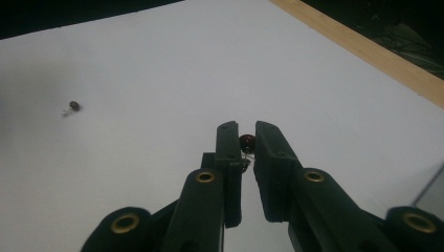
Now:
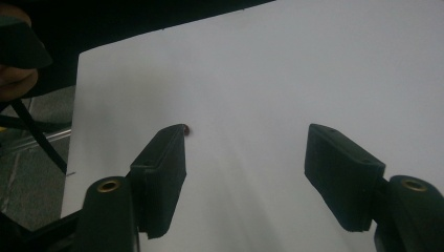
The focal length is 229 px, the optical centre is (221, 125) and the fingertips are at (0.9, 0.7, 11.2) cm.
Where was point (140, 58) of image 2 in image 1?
[36, 52]
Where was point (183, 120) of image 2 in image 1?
[75, 99]
